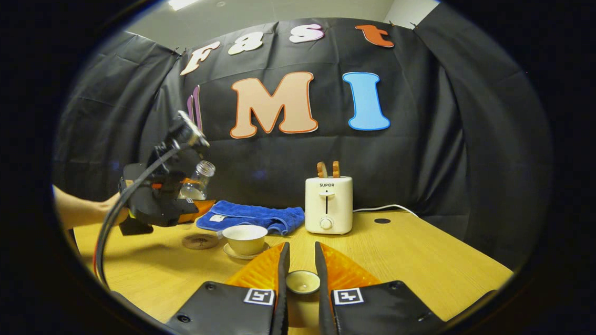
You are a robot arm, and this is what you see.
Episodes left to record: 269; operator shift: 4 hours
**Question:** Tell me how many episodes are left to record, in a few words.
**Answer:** 269 episodes

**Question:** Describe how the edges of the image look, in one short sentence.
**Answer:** The edges are dark and curved, as if seen through a fisheye lens.

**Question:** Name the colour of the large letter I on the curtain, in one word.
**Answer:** Blue

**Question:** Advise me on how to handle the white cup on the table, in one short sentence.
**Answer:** Grip it gently and keep it upright so it doesn't tip or chip.

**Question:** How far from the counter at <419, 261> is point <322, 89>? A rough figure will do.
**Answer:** My estimate is 70cm.

